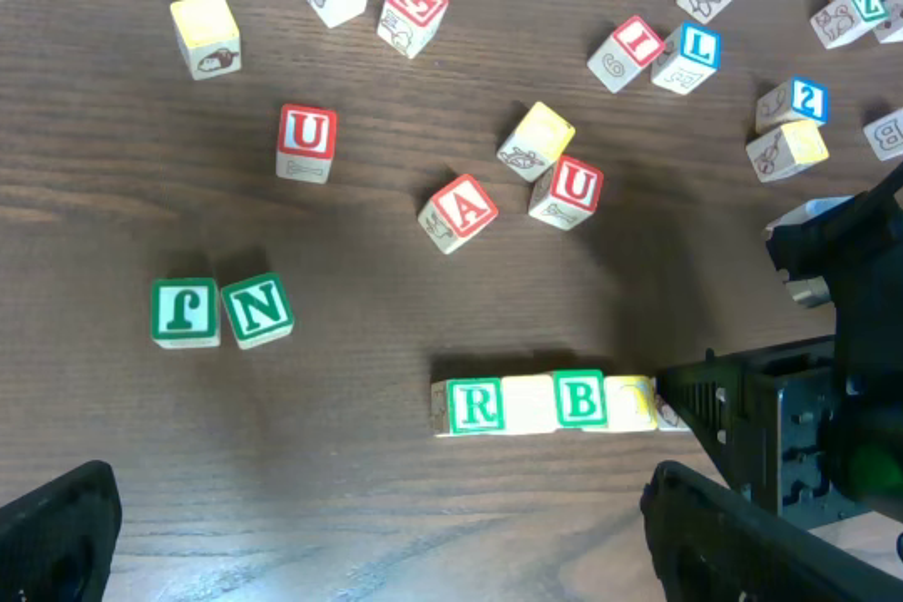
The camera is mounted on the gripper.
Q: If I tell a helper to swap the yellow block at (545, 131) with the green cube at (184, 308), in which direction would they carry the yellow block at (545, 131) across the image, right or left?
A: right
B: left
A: B
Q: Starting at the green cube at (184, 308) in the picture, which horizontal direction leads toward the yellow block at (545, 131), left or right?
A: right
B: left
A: A
